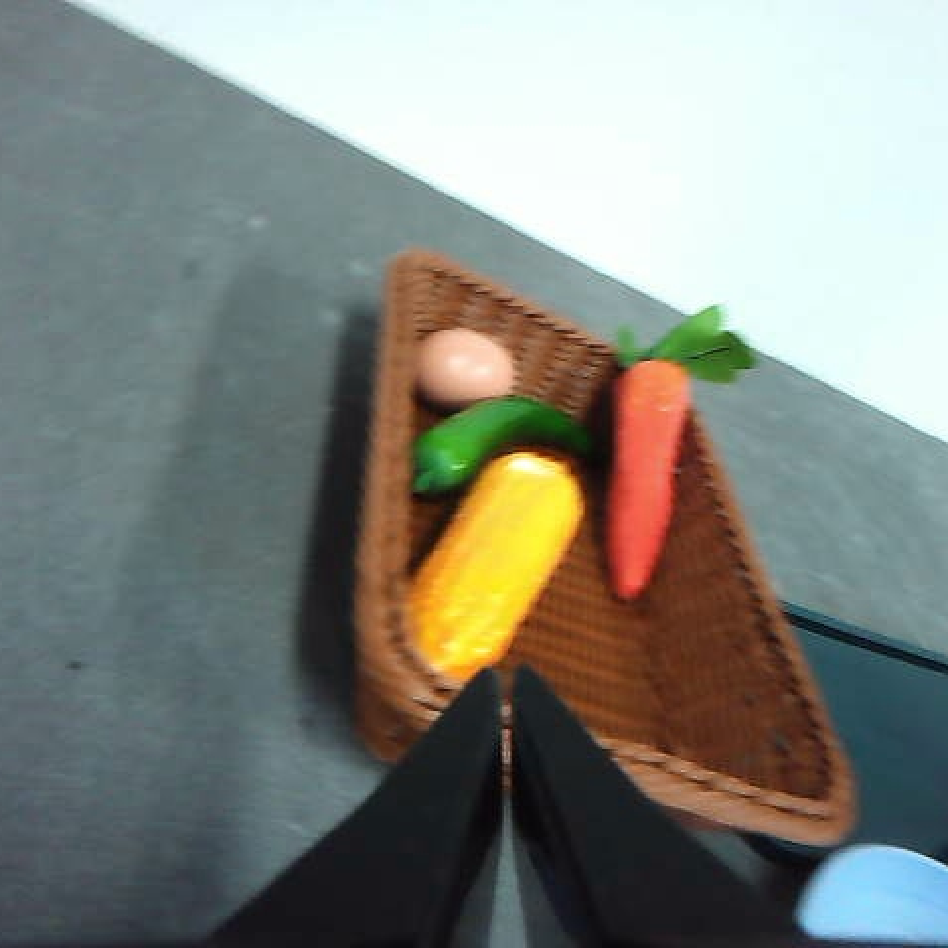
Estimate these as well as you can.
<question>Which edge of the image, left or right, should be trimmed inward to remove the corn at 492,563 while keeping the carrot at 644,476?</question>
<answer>Left.</answer>
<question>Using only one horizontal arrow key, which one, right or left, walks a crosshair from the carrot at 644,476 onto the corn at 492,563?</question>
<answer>Left.</answer>
